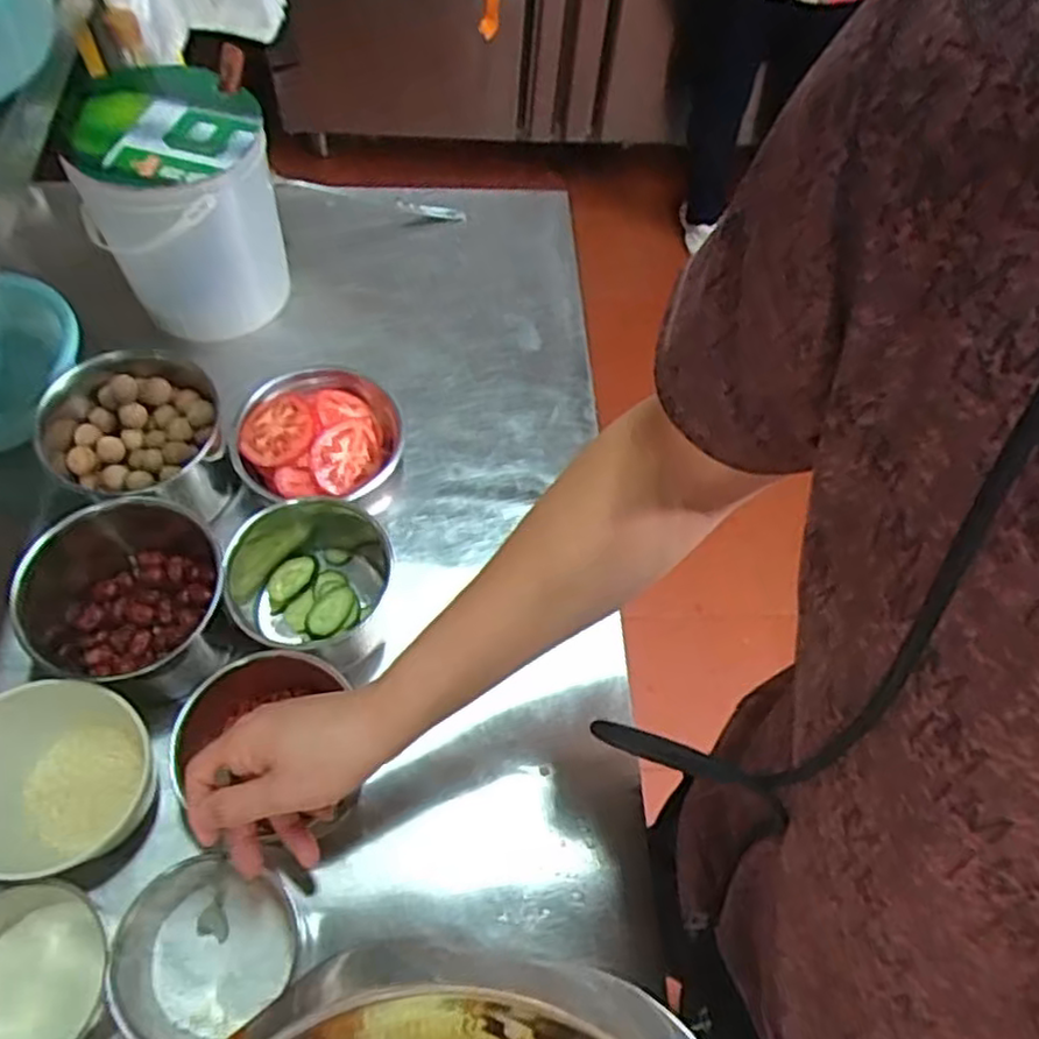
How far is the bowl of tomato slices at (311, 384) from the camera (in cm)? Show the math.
Edges: (229, 439), (403, 439)
Physical size ≈ 17.1 cm
Size in the image = 403 − 229 = 174 px
Focal length ≈ 790 px
Distance from the camera = focal length × physical size / size in the image = 790 × 17.1 / 174 = 77.6 cm
